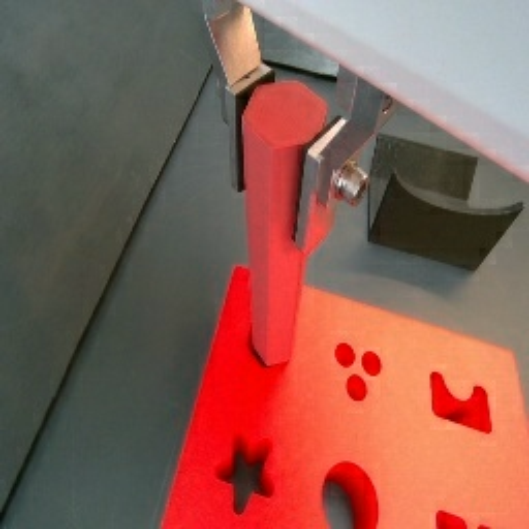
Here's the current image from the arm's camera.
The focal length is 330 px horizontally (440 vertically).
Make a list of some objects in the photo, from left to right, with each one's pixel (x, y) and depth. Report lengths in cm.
1. black curved block: [383, 151], 38.7 cm
2. red shape sorter board: [420, 424], 22.3 cm

